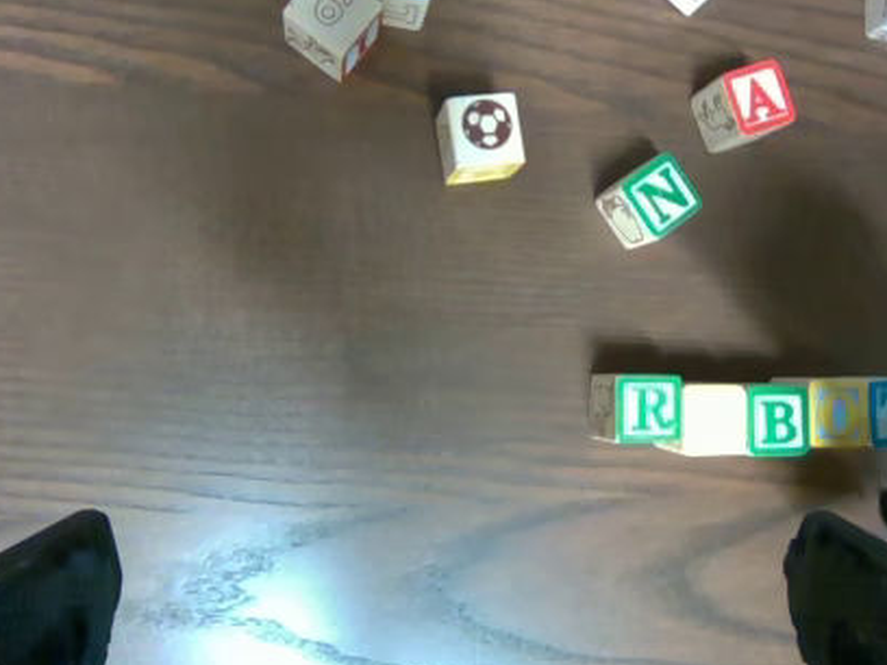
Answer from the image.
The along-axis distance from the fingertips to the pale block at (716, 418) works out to 17.9 centimeters.
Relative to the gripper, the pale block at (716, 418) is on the right.
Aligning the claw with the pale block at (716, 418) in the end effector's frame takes 11.6 centimeters to the right and 10.3 centimeters down.
